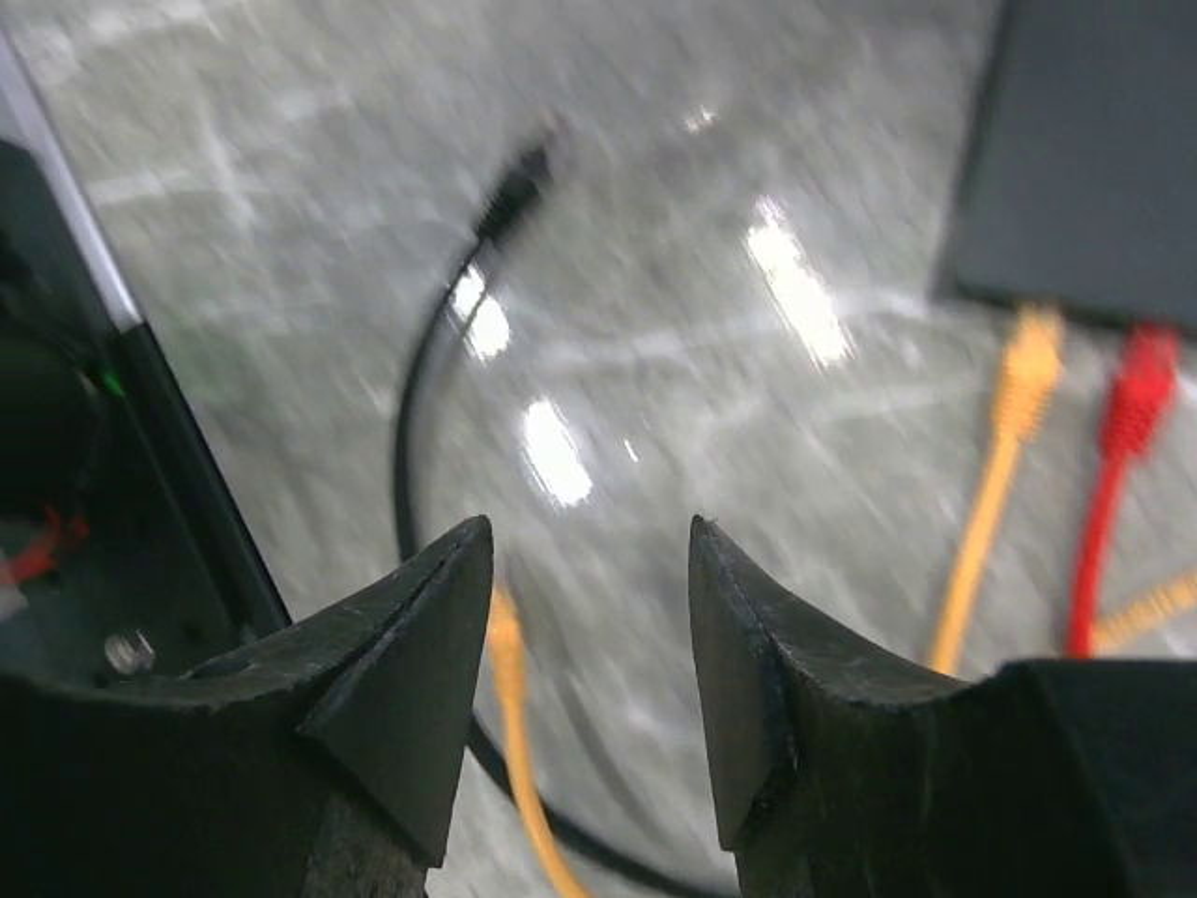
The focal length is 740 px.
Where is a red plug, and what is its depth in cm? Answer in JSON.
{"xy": [1138, 403], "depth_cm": 18.8}
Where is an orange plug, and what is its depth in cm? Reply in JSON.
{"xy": [1023, 373], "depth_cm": 19.2}
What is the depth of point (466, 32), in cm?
23.6
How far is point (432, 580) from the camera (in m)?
0.107
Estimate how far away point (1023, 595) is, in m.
0.210
